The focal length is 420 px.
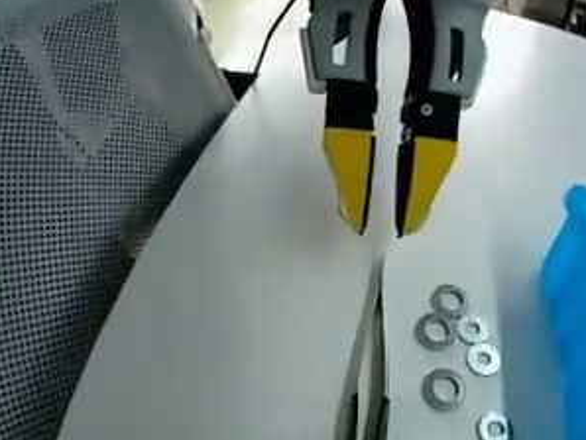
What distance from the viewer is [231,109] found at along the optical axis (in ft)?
1.100

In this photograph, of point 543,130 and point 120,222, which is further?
point 543,130

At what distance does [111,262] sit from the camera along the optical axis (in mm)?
233

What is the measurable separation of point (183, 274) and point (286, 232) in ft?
0.189

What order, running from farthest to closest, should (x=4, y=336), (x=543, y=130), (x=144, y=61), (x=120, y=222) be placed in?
1. (x=543, y=130)
2. (x=144, y=61)
3. (x=120, y=222)
4. (x=4, y=336)

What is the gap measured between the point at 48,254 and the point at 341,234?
15.8 centimetres

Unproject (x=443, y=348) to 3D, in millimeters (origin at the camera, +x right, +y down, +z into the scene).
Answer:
(64, 55, 165)

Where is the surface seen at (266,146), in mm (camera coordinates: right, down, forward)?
(-19, -51, 282)

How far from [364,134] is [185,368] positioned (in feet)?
0.407

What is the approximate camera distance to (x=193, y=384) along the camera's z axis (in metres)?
0.159

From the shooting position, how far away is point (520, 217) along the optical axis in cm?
22.6

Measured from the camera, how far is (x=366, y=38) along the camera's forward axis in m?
0.169

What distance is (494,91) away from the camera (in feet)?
1.174

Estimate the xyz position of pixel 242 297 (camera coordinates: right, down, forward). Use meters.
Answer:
(-0.024, 0.036, 0.190)

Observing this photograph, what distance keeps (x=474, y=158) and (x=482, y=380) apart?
0.560ft

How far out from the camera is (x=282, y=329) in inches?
6.97

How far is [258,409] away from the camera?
15.0cm

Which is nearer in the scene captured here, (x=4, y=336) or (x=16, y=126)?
(x=4, y=336)

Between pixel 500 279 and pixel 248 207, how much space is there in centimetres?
14.3

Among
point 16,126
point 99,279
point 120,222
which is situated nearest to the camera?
point 16,126

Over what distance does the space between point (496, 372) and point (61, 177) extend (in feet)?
0.795

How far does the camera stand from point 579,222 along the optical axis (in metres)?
0.153

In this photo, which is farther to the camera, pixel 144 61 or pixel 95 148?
pixel 144 61
